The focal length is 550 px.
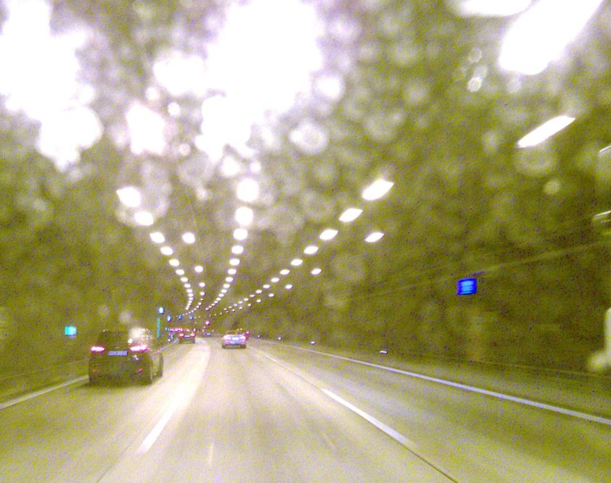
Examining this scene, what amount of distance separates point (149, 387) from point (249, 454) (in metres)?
7.83

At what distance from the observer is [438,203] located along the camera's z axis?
53.2 ft

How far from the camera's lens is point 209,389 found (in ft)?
43.9

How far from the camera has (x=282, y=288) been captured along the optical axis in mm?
47557

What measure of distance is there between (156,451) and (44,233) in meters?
12.9

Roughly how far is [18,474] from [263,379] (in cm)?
1112

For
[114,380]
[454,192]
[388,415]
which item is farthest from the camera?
[454,192]

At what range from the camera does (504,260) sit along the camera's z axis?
2014cm

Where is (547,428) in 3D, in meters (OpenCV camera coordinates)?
(3.48, 2.73, 8.33)

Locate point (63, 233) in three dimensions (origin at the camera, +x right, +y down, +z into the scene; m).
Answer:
(-8.74, -0.34, 18.86)

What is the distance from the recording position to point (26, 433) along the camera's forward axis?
7.46 m

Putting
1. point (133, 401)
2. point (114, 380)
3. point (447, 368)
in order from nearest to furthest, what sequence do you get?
point (133, 401) → point (114, 380) → point (447, 368)

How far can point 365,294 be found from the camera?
37.3 metres

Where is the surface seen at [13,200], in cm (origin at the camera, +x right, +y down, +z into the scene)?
(-798, -113, 1421)

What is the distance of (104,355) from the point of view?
12952 millimetres

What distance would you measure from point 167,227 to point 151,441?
13.4 meters

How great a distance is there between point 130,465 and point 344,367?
1550cm

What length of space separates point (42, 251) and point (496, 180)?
544 inches

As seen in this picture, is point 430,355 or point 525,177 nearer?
point 525,177

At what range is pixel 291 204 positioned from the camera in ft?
53.0

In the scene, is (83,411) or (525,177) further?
(525,177)

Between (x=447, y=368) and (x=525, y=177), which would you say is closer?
(x=525, y=177)

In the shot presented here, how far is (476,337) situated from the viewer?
2241 centimetres
